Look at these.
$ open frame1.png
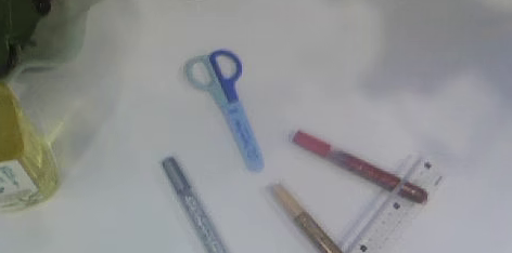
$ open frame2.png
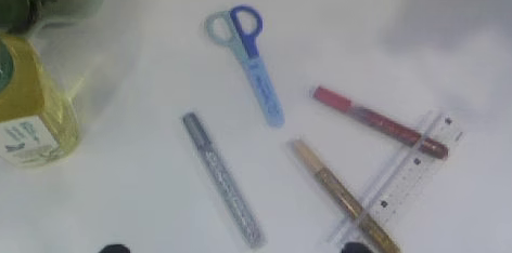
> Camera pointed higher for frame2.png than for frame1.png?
no
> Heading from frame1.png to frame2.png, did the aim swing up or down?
down
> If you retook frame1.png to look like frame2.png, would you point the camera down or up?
down
